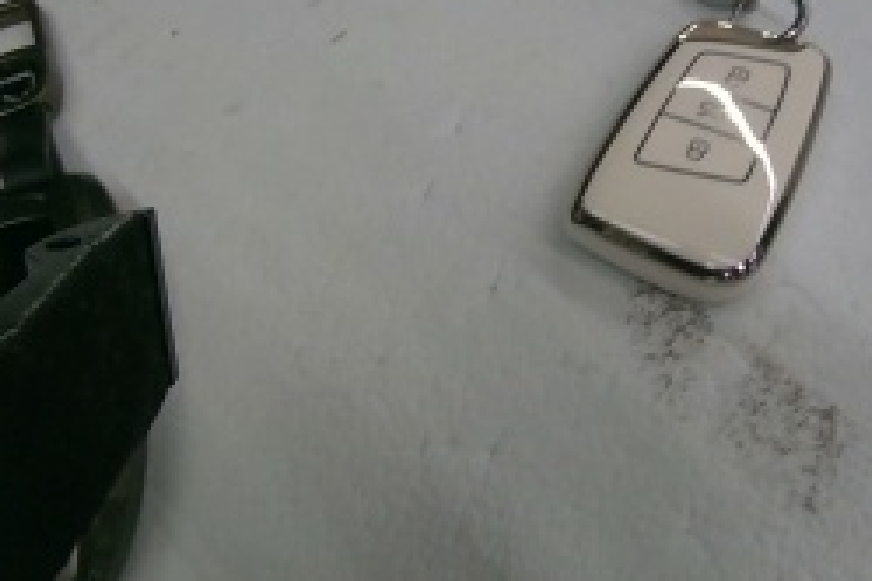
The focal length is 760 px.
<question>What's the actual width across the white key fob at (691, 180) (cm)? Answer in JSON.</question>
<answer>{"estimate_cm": 3.7}</answer>
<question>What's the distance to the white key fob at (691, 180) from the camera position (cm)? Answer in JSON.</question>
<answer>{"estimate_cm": 15.5}</answer>
